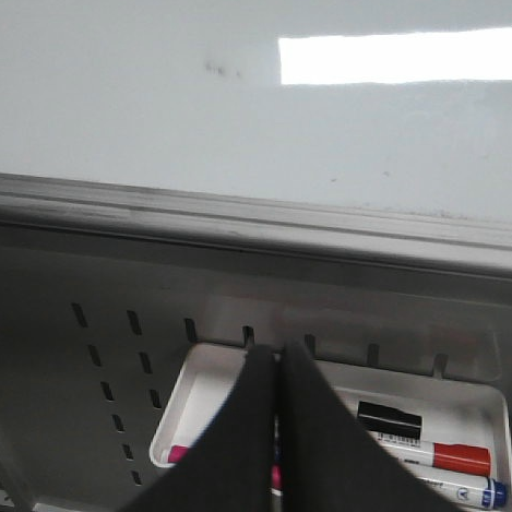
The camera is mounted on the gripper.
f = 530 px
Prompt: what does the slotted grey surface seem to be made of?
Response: it looks like it's made of metal.

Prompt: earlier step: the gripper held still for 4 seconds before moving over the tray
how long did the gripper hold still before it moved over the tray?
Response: 4 seconds

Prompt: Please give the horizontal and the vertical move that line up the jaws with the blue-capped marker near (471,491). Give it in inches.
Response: 4 inches right and 6 inches down.

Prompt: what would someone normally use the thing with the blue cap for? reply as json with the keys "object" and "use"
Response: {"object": "marker", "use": "writing or drawing"}

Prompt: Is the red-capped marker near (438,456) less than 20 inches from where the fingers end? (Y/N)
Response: Y

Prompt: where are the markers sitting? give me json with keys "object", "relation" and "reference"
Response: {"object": "markers", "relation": "in", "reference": "white tray"}

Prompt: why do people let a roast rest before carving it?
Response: resting helps the meat hold on to its juices so it doesn't end up dry when you slice it.

